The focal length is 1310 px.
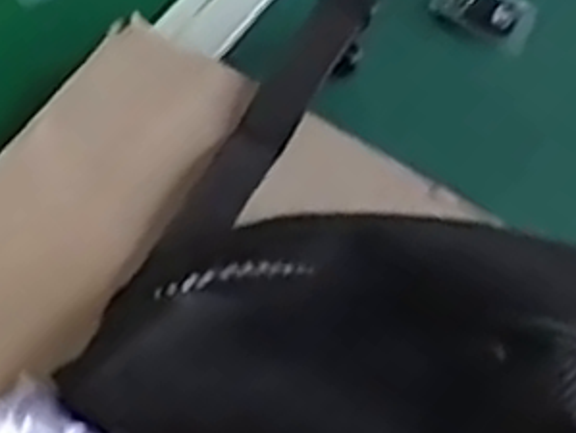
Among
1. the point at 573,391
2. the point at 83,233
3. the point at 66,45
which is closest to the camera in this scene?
the point at 573,391

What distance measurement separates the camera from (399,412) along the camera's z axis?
0.497m

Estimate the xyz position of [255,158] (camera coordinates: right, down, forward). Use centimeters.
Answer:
(-1.5, -2.7, 60.3)

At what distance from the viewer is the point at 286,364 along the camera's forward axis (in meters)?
0.500

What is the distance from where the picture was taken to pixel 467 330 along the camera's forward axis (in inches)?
19.76

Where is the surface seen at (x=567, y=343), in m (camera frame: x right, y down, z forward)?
(0.104, 0.047, 0.494)

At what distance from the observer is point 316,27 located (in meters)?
0.654

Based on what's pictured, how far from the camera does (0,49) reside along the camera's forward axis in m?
0.730

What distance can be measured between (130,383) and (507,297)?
14.8 centimetres

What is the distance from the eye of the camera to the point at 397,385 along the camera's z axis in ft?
1.641

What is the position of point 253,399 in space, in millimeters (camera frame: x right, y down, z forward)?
(-13, 69, 499)

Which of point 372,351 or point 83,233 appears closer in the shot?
point 372,351

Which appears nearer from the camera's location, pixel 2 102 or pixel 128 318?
pixel 128 318

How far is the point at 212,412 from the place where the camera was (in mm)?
503

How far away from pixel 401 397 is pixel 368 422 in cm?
1.6

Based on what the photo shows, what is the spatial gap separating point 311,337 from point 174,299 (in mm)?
55

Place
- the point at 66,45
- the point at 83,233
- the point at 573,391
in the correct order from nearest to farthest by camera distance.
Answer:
the point at 573,391 → the point at 83,233 → the point at 66,45

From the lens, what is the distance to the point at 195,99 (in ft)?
1.999

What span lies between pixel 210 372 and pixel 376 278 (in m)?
0.075

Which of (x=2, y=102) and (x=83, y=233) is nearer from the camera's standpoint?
(x=83, y=233)

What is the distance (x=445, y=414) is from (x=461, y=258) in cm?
6.4

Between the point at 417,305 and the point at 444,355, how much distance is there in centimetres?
2.2

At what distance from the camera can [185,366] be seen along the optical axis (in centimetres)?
50.1
